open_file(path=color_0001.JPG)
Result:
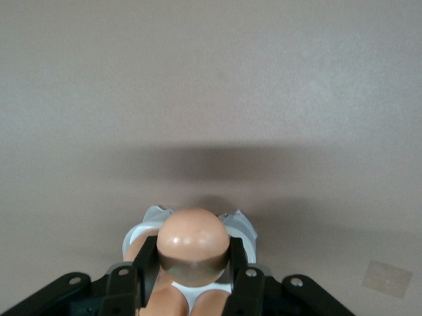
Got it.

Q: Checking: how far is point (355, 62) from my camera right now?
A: The depth is 7.0 inches.
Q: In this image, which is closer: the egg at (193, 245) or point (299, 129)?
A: The egg at (193, 245) is the nearer one.
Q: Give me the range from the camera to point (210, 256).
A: Point (210, 256) sits about 5.3 inches away.
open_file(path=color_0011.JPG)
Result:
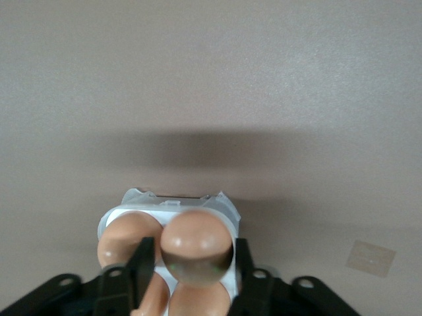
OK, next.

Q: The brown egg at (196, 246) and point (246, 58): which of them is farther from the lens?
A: Point (246, 58) lies farther out.
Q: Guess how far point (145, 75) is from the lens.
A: Point (145, 75) sits about 7.6 inches away.
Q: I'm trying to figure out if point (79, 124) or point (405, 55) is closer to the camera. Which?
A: Point (405, 55) is closest.
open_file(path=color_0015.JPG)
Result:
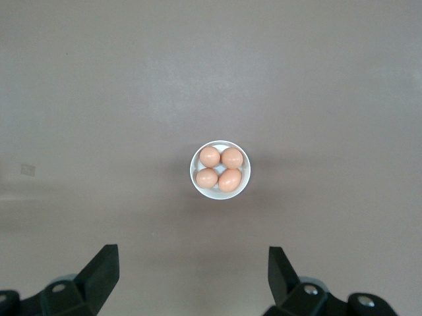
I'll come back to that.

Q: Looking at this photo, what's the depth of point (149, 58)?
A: 20.1 inches from the camera.
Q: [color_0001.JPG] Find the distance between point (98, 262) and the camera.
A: The camera is 9.6 inches from point (98, 262).
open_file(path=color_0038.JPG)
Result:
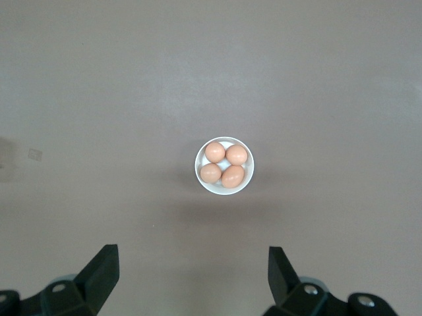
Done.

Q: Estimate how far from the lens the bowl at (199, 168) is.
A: About 20.7 inches from the camera.
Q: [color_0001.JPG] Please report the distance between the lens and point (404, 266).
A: It's roughly 7.3 inches from the lens.
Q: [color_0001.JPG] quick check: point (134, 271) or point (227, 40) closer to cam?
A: The nearer one is point (134, 271).
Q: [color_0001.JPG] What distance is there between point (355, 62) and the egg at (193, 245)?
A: My estimate is 6.5 inches.
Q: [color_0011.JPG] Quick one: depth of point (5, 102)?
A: Approximately 8.6 inches.
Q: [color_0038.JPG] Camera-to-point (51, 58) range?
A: The camera is 20.8 inches from point (51, 58).
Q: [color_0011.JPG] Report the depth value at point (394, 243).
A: Its depth is about 7.2 inches.
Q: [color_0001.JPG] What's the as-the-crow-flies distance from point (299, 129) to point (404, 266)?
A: About 5.0 inches apart.
